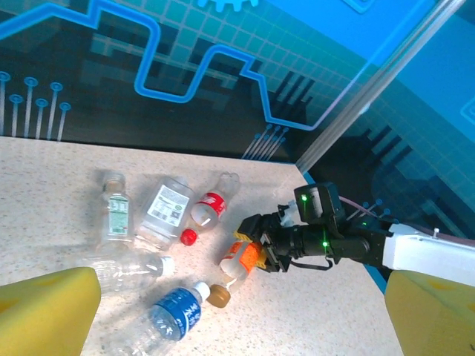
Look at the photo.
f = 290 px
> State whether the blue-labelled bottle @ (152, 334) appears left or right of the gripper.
Left.
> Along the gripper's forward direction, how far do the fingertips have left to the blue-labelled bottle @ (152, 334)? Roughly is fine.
18 cm.
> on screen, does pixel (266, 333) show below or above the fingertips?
Below.
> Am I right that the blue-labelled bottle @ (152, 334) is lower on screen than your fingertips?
Yes.
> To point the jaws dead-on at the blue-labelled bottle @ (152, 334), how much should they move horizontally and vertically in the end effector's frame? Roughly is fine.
Left by 12 cm, down by 30 cm.
